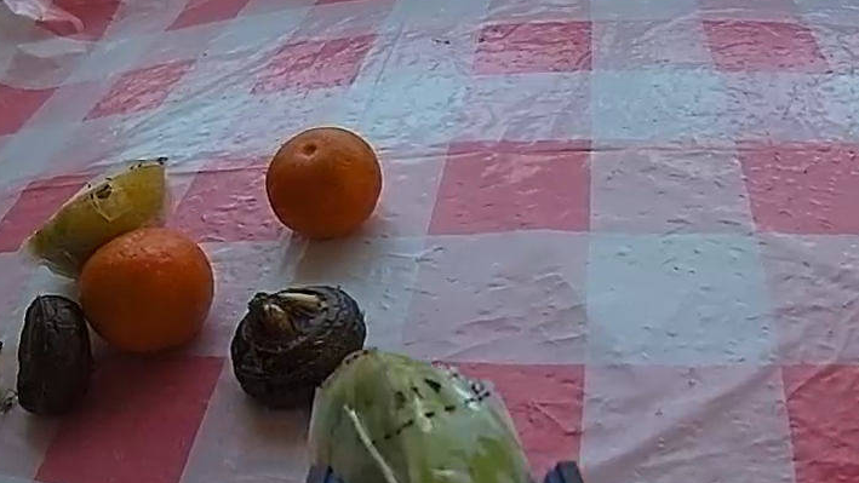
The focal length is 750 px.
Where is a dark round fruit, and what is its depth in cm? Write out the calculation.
Position in the image: (292, 334)
Endpoints: (244, 389), (340, 288)
Apparent size = √((340 - 244)² + (389 - 288)²) = 139 px
Physical size ≈ 4.1 cm
Distance from the camera = focal length × physical size / apparent size = 750 × 4.1 / 139 = 22.1 cm
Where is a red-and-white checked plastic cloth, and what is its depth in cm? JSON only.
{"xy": [817, 95], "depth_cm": 28.7}
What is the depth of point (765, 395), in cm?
19.2
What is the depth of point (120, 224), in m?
0.242
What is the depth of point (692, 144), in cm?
27.4
